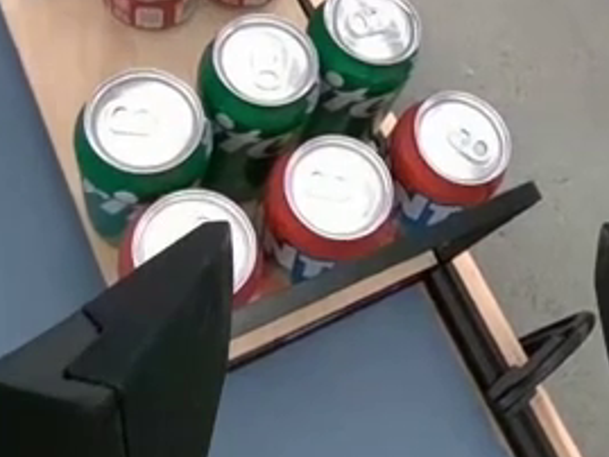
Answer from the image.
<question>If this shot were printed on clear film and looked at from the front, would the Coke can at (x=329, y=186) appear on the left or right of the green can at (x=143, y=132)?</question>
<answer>right</answer>
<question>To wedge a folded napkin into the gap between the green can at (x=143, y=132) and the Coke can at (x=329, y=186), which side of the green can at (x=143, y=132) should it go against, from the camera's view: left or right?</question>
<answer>right</answer>
